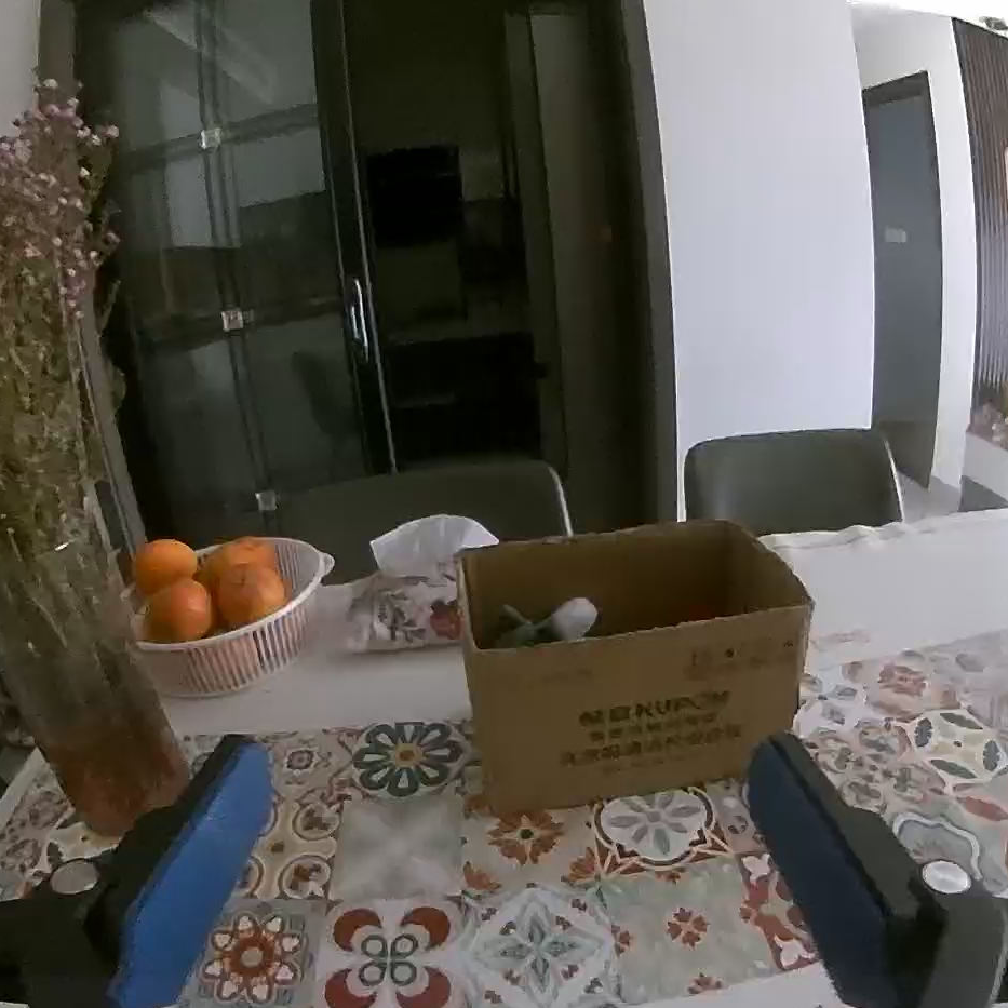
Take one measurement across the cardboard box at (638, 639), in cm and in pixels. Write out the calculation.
Physical size ≈ 20.6 cm
Edge pixels: (625, 530), (657, 789)
Size in pixels = √((657 − 625)² + (789 − 530)²) = 261 px
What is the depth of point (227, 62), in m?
1.233
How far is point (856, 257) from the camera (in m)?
1.444
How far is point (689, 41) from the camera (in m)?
1.195
